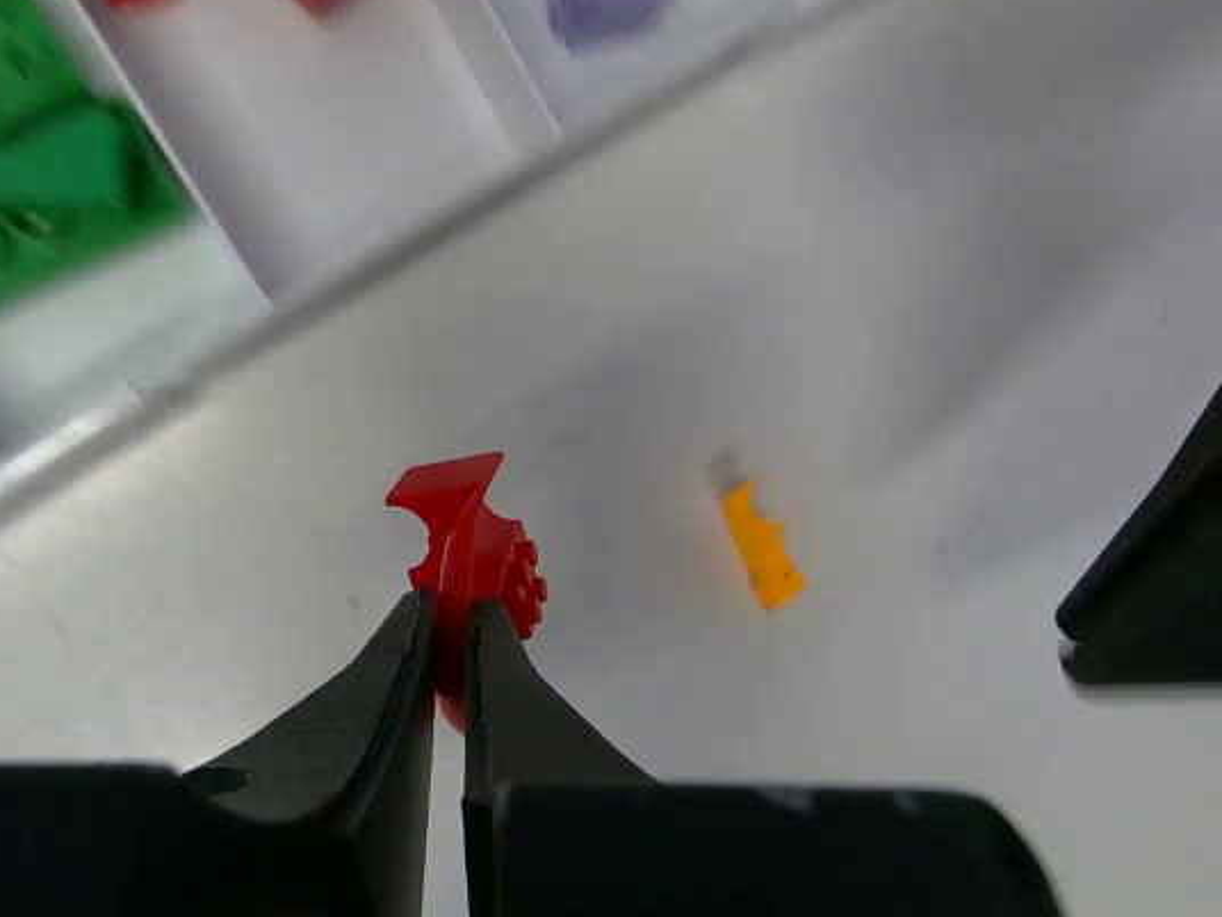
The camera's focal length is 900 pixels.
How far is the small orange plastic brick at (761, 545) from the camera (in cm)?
27.4
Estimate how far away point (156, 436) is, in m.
0.237
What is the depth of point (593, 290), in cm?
25.3
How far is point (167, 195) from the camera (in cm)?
21.4
